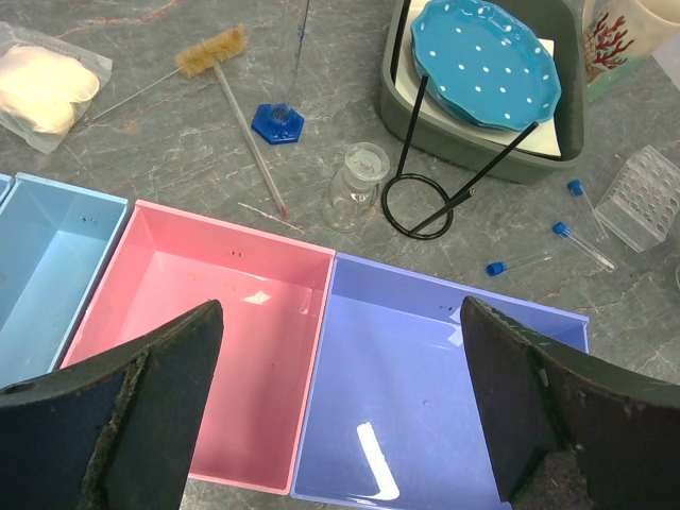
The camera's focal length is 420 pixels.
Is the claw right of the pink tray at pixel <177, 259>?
yes

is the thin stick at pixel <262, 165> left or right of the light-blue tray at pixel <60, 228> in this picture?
right

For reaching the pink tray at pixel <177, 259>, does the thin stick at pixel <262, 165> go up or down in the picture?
down

